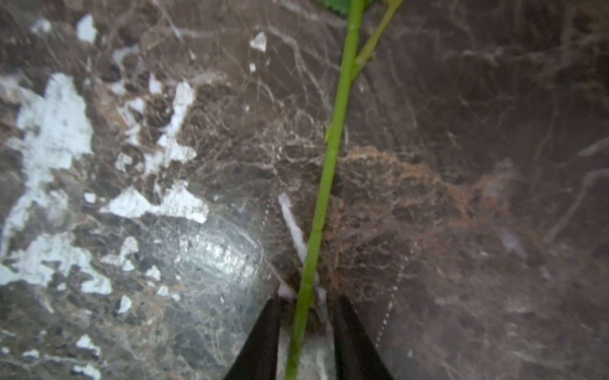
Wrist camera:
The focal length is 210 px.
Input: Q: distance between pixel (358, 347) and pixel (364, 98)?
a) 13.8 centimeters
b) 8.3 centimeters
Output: b
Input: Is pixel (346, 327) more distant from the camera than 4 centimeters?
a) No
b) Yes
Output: b
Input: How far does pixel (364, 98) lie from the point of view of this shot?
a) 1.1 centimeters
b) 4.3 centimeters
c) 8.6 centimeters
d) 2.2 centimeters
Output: c
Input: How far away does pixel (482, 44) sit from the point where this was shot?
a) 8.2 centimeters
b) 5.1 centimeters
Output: a
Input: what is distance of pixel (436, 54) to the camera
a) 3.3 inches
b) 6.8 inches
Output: a
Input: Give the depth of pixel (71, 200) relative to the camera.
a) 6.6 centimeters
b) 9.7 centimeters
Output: b
